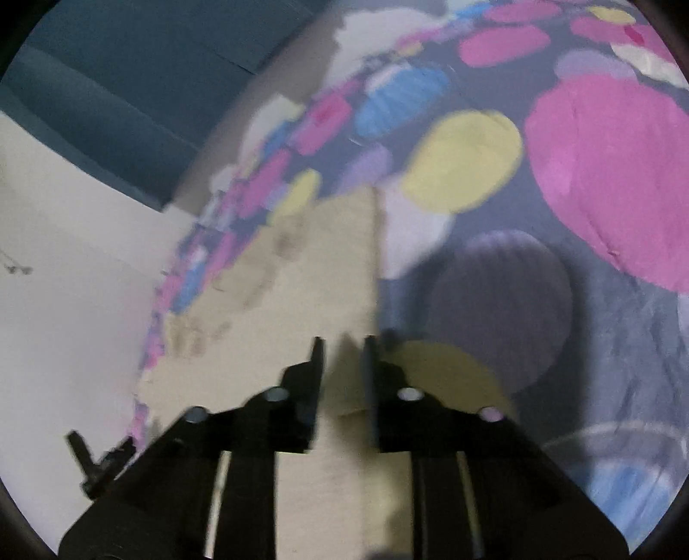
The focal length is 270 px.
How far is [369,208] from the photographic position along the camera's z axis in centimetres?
20.1

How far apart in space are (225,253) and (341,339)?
36.2 cm

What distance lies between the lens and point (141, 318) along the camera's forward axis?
1.004m

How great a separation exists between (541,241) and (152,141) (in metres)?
0.823

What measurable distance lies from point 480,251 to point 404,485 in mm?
117

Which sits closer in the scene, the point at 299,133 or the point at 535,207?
the point at 535,207

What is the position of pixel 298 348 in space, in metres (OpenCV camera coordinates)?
(-0.031, 0.049, 0.177)

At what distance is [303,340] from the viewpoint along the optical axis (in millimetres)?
178

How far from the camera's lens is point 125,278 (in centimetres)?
101.0

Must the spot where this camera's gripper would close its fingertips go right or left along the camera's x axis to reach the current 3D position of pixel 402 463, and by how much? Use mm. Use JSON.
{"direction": "right", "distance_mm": 25}

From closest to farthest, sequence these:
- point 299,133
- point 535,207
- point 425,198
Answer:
1. point 535,207
2. point 425,198
3. point 299,133

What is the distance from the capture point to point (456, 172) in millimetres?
154

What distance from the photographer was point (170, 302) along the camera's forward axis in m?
0.693

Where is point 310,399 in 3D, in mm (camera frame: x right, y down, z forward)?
(-10, 38, 76)

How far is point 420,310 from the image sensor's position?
13.3 cm

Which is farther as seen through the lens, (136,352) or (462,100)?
(136,352)

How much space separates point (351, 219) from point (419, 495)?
0.193m

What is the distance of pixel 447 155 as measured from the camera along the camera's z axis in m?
0.167

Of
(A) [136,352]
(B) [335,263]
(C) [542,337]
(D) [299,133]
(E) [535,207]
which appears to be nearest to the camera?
(C) [542,337]

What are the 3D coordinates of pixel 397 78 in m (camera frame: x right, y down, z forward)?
(0.074, -0.276, 0.285)

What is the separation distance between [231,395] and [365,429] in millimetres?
154

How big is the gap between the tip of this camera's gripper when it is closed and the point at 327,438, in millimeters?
53

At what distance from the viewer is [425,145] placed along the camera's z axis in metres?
0.189

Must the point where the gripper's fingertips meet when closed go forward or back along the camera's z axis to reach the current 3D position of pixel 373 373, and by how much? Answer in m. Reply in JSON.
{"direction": "back", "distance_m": 0.041}

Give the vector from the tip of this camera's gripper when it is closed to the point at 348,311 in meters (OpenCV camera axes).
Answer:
(0.002, -0.016, 0.034)

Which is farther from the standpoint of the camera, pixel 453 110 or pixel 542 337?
pixel 453 110

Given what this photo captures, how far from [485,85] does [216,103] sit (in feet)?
1.999
